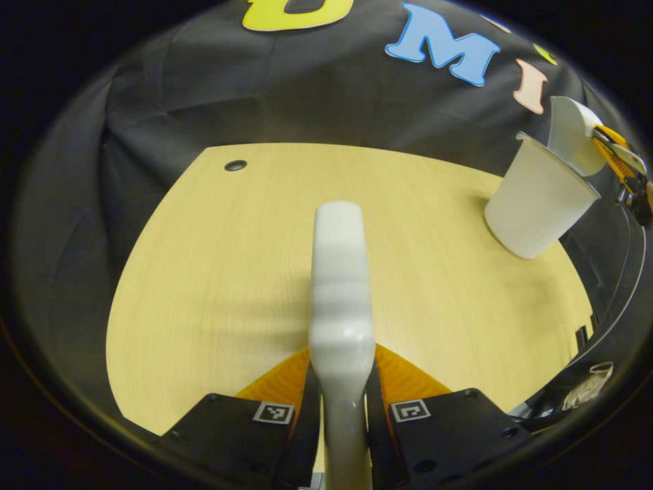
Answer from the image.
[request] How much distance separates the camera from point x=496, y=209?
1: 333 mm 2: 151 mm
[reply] 1
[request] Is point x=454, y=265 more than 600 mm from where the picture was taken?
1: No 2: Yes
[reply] 1
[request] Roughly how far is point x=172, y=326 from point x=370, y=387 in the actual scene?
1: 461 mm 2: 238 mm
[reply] 2
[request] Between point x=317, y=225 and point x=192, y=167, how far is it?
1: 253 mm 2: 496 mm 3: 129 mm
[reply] 2
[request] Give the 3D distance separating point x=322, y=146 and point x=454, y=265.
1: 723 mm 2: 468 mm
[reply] 2
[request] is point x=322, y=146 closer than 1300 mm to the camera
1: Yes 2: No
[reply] 1
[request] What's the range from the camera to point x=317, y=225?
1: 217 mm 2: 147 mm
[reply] 2
